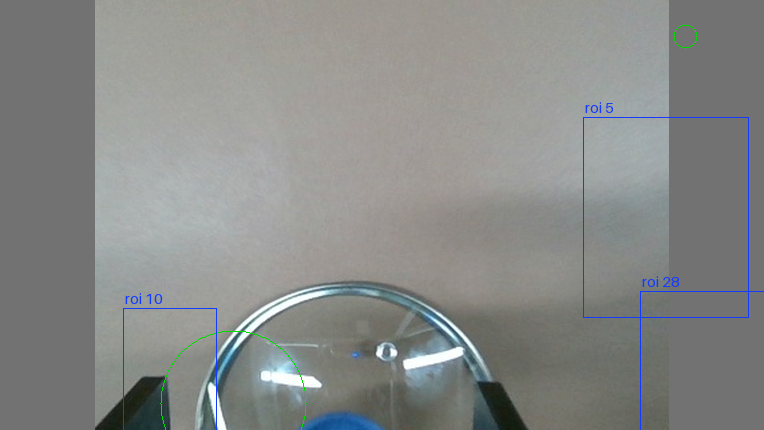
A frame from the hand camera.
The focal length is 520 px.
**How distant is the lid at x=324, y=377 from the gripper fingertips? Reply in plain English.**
Distance from the fingertips to the lid at x=324, y=377: 0.137 metres.

